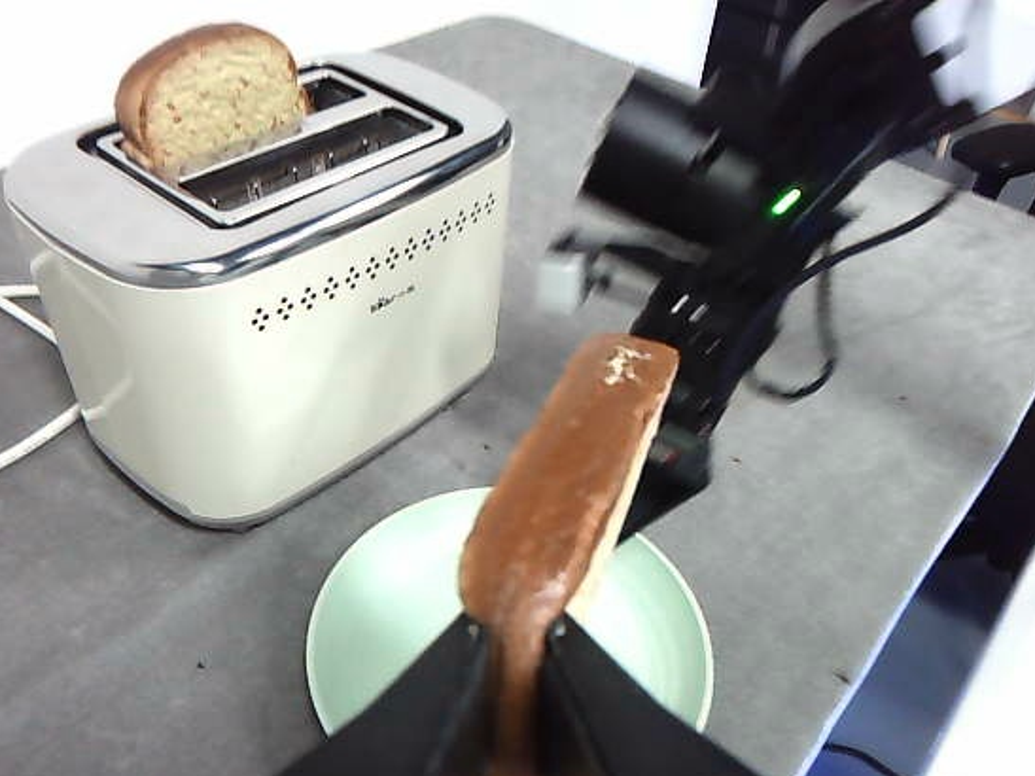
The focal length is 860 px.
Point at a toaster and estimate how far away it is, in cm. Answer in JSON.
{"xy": [265, 317], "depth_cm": 39.1}
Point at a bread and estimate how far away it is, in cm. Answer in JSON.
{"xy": [216, 93], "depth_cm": 43.0}
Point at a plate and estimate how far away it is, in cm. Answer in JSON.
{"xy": [388, 597], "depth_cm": 45.6}
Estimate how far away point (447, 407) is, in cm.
57.6
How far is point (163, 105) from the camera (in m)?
0.413
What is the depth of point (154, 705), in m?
0.410
